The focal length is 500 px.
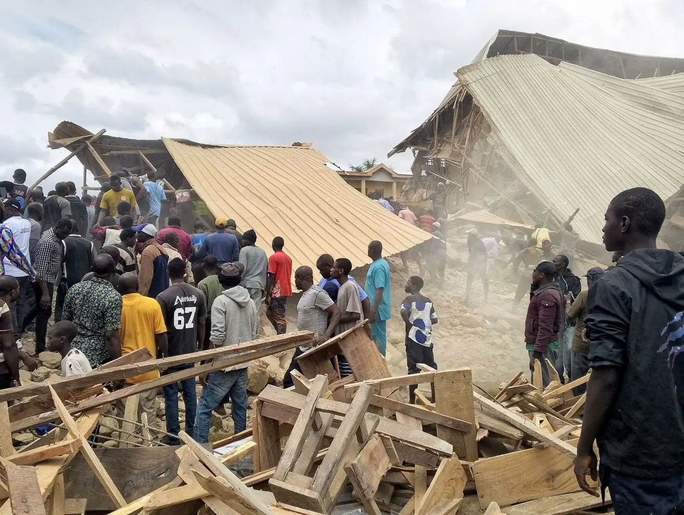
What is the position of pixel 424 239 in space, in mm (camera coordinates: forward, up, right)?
(11242, 410, 1873)

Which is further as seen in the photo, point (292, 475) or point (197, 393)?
point (197, 393)

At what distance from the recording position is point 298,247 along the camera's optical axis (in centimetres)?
915

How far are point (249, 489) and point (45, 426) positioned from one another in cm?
301

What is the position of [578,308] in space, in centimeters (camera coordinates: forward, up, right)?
(512, -53, 245)

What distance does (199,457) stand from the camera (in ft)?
7.67

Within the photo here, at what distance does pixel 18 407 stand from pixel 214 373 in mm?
1609

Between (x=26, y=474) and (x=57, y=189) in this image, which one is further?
(x=57, y=189)

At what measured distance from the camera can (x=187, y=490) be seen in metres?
2.42

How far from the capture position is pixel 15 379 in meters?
4.02

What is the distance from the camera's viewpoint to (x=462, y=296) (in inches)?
469

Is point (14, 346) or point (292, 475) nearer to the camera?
point (292, 475)

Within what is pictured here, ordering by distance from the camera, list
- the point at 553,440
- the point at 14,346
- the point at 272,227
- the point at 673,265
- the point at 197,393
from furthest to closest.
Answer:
the point at 272,227, the point at 197,393, the point at 14,346, the point at 553,440, the point at 673,265

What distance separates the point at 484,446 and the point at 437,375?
2.13ft

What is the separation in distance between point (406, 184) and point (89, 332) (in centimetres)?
1890

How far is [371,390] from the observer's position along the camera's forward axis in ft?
9.16

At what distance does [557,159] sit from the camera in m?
17.0

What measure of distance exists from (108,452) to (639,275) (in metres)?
3.28

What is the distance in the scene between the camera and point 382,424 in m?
3.06

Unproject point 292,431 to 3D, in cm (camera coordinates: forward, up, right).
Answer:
(266, -94, -26)

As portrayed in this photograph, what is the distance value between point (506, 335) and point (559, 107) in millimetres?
12926

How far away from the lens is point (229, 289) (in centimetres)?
464

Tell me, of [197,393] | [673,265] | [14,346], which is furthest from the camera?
[197,393]
